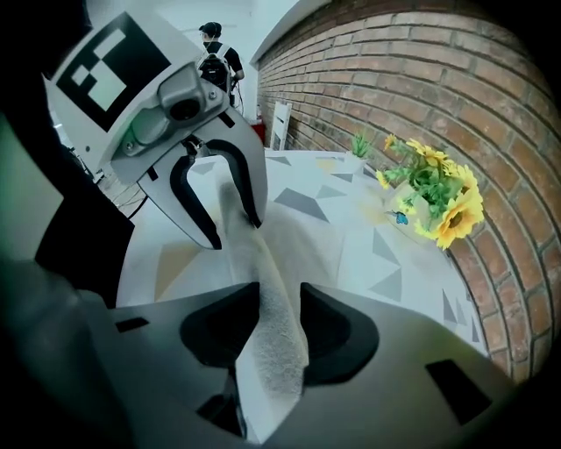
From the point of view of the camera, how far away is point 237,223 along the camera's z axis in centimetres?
14.7

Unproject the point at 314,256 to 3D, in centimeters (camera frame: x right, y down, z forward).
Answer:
(4.2, 4.6, 16.8)

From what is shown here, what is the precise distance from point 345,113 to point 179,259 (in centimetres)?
64.1

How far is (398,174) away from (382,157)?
0.19 metres

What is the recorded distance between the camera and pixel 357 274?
155mm

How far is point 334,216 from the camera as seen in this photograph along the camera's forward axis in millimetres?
219

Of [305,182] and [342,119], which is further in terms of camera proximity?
[342,119]

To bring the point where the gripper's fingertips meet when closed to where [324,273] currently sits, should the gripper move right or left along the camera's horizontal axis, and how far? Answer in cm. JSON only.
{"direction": "right", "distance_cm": 5.9}

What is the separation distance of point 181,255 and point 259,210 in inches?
4.80

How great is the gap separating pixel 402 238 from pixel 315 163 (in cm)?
27.7

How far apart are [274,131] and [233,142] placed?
1.14 meters

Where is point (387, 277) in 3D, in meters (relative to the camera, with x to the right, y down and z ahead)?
(0.149, 0.080, 0.152)

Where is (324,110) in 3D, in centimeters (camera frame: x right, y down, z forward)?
(19.4, -51.1, 48.8)

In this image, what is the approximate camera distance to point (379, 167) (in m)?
0.34

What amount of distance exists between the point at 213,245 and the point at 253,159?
0.09 m

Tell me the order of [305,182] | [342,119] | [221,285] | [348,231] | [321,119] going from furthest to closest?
[321,119], [342,119], [305,182], [348,231], [221,285]

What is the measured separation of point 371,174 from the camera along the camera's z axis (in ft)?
1.16

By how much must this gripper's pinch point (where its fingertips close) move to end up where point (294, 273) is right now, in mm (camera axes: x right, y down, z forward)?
(22, 8, 45)

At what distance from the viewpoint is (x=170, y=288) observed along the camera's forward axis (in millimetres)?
118

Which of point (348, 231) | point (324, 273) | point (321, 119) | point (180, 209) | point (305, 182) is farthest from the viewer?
point (321, 119)

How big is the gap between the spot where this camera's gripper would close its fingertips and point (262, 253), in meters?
0.04

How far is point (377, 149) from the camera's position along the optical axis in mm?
327

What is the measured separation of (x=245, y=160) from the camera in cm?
10.6

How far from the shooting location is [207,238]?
11.6 cm

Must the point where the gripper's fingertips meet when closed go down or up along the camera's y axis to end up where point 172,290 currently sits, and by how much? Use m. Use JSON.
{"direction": "down", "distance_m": 0.027}

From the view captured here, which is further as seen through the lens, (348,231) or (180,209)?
(348,231)
